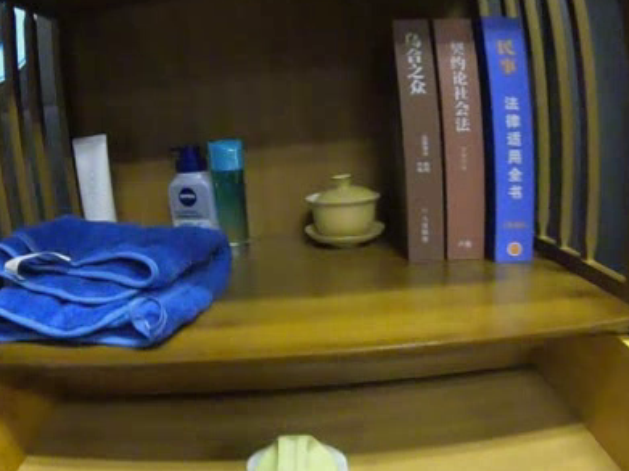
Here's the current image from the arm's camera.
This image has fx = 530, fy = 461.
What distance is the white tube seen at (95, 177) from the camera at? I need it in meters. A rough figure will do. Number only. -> 0.57
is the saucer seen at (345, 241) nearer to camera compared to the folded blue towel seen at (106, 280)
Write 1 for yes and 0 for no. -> 0
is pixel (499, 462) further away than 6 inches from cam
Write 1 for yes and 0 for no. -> 1
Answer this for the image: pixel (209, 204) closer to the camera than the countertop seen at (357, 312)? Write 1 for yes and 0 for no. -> 0
